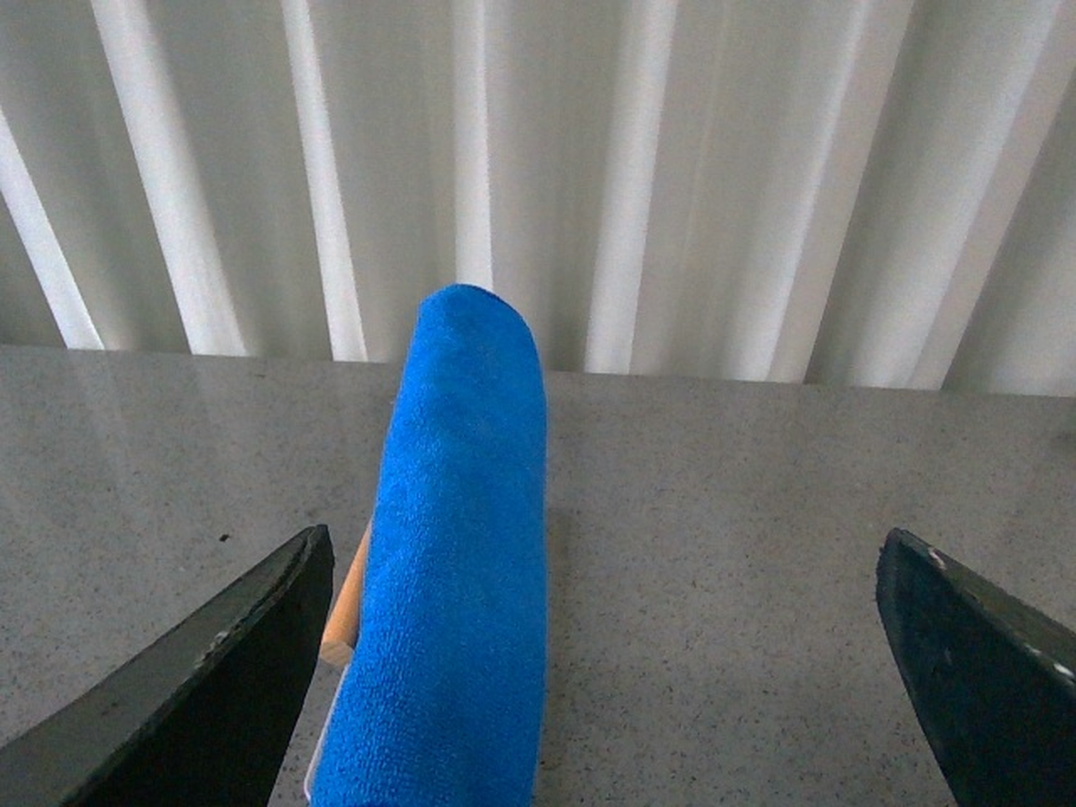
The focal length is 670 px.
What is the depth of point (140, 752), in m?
0.06
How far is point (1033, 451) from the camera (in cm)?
62.7
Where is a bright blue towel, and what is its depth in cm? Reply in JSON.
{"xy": [434, 723], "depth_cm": 22.1}
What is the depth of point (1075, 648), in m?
0.07
